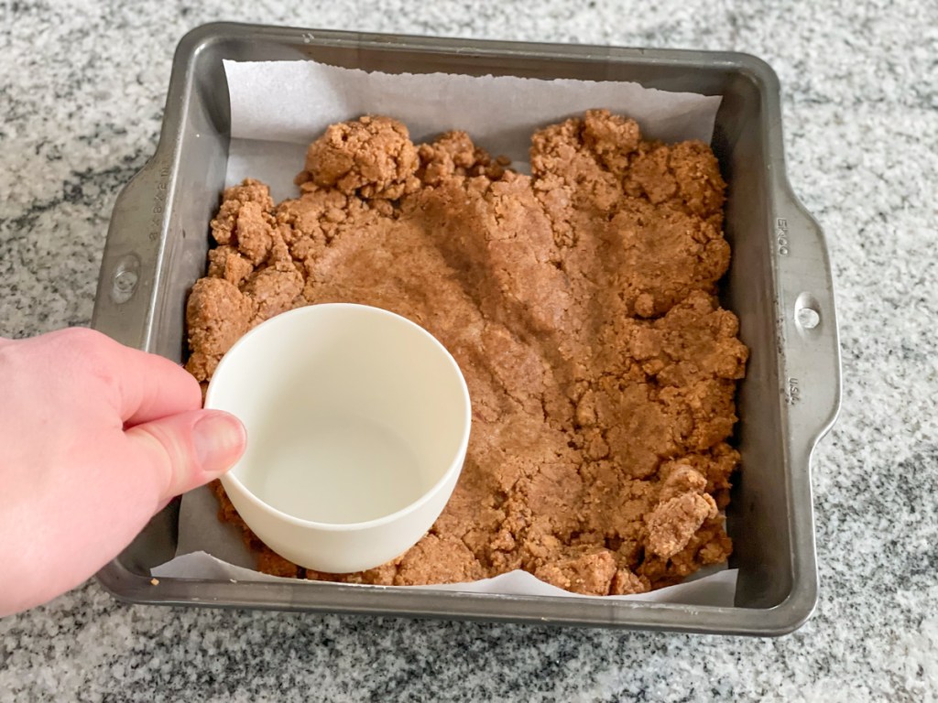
[request] How far apart, point to point, are the parchment paper located at (429, 113) and the square baking pan located at (750, 287)? Answer in cm.
[reply] Roughly 14.0 centimetres.
[request] Depth estimate for the square baking pan located at (750, 287), please. Answer in cm.
[reply] Roughly 50.4 centimetres.
[request] Calculate the distance from the spot at pixel (313, 99) to the pan handle located at (806, 327). Answer in cm.
[reply] Roughly 20.1 centimetres.
[request] Estimate the distance between the camera and the spot at pixel (658, 102). Answer in cm.
[reply] Roughly 53.6 centimetres.
[request] If I'm looking through this camera, how far away is the parchment paper? Answer in cm.
[reply] Roughly 54.4 centimetres.
